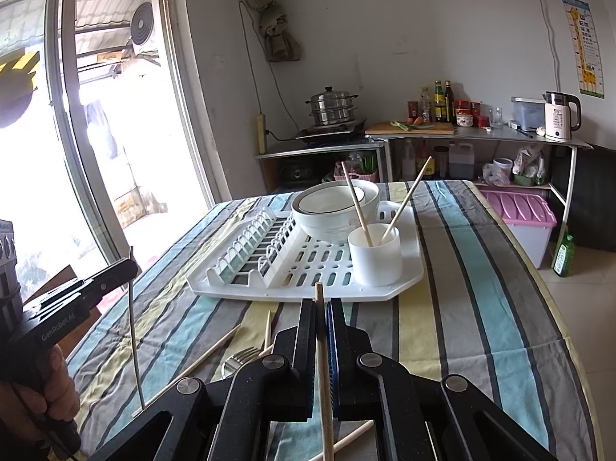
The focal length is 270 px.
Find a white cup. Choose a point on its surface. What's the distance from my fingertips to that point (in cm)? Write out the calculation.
Where the fingertips would meet: pixel (320, 313), depth ≈ 12.9 cm
White cup: pixel (375, 266), depth ≈ 33.4 cm
Ahead = object depth - fingertip depth = 33.4 - 12.9 = 20.5 cm
Right of the fingertips ≈ 7.1 cm
Down from the fingertips ≈ -0.2 cm
Distance = sqrt(ahead^2 + right^2 + down^2) = sqrt(20.5^2 + 7.1^2 + (-0.2)^2) = 21.7 cm
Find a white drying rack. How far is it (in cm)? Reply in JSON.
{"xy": [269, 260], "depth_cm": 42.5}
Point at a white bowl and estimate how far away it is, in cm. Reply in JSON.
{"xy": [333, 226], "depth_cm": 42.0}
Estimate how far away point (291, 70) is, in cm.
160.7
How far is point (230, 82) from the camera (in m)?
1.248
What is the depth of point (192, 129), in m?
1.199
